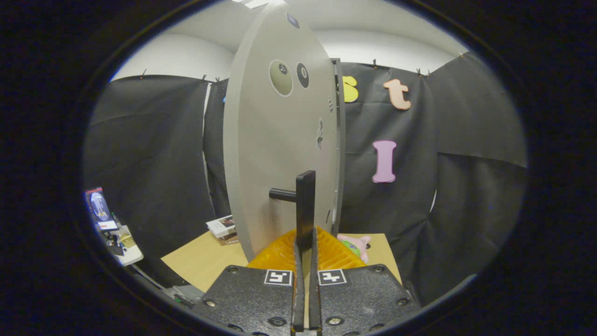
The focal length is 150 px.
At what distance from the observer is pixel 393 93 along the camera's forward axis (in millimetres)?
730

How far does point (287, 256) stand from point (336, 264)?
35 mm

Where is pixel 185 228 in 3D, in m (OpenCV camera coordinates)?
(-0.991, 0.574, 0.864)

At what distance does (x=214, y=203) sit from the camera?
114.4cm

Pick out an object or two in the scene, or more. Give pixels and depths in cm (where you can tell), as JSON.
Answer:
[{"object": "shoe cabinet door", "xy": [275, 154]}, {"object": "pink plush toy", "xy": [357, 245], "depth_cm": 61.7}, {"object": "door handle", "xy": [306, 205]}, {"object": "tan table", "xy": [196, 266]}]

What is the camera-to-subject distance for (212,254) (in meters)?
0.584

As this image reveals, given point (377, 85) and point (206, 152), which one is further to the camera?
point (206, 152)

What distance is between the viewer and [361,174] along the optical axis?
0.885m

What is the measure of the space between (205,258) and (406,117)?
5.009 ft

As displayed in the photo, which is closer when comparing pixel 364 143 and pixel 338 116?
pixel 338 116

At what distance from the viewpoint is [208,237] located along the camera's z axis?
2.434 ft

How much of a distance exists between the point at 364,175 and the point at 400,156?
285 millimetres

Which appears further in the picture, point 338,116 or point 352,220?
point 352,220

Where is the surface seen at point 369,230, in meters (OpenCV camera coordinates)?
(0.492, 0.518, 0.943)

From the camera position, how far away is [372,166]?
85.8cm

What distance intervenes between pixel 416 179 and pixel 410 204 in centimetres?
20.2

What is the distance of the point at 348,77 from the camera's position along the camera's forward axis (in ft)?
2.603

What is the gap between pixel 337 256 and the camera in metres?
0.083
